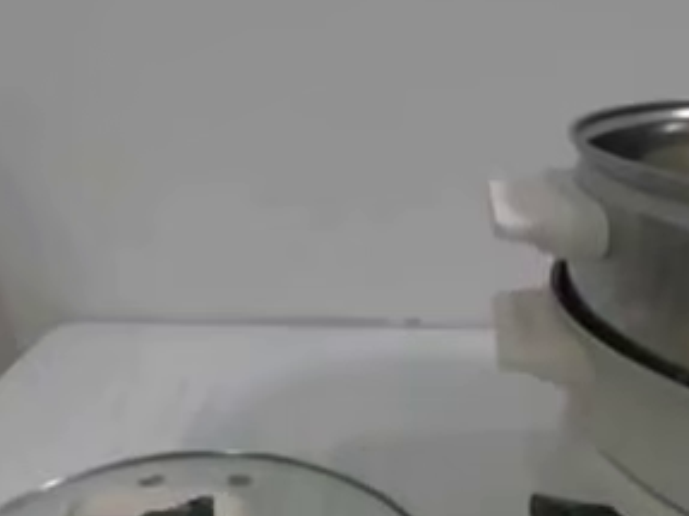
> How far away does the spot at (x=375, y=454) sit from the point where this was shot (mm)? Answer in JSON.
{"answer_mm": 505}
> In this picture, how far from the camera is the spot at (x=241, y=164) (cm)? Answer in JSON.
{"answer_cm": 67.4}
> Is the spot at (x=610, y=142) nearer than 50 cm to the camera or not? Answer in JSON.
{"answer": true}
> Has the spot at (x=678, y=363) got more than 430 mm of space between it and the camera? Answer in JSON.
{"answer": false}
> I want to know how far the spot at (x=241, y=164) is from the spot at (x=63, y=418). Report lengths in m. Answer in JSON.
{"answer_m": 0.254}
